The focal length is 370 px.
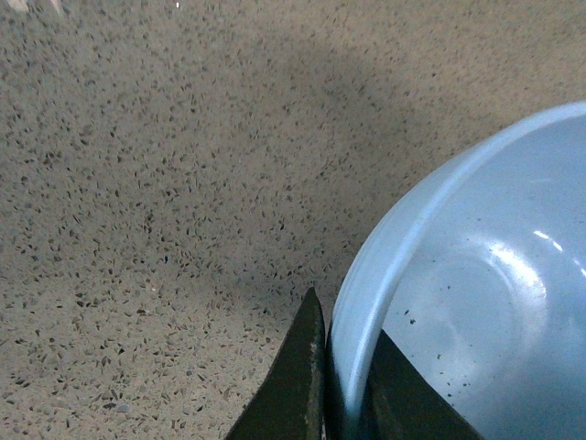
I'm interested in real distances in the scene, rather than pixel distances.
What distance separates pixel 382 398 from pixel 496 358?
0.102 m

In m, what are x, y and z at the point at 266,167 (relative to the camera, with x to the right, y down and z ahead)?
(-0.012, -0.028, 0.176)

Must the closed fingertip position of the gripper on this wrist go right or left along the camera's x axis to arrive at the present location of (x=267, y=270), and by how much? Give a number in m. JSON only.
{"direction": "left", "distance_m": 0.020}

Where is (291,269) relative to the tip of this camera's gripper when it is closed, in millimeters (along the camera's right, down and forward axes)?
(-9, -1, 71)

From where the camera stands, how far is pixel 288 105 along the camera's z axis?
7.32 inches

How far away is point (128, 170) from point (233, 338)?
0.084 metres

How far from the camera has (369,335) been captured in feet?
0.218

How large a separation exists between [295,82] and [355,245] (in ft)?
0.293

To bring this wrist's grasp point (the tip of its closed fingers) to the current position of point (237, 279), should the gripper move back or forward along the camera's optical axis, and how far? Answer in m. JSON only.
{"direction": "forward", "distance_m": 0.061}

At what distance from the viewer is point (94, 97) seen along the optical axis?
0.506ft

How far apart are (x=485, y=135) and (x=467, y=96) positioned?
2.7cm

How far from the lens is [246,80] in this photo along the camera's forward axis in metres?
0.180

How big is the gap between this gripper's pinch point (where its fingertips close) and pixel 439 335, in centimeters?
5.9

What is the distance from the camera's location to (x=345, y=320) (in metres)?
0.075

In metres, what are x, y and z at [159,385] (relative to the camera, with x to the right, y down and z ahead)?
(-0.053, 0.064, 0.146)

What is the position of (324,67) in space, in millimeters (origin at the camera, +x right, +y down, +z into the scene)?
(17, -86, 197)

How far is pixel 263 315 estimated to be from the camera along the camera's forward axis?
16.4cm

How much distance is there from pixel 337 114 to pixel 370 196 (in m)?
0.047

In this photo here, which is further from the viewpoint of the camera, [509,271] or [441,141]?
[441,141]

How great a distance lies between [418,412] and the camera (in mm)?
60

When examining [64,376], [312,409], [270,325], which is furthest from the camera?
[270,325]

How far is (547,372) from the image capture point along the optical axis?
0.138m

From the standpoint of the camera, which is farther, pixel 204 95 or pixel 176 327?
pixel 204 95

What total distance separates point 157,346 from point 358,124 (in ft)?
0.482

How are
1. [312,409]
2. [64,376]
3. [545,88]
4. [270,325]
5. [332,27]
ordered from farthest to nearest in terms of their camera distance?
[545,88] > [332,27] > [270,325] > [64,376] > [312,409]

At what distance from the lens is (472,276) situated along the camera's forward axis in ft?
0.450
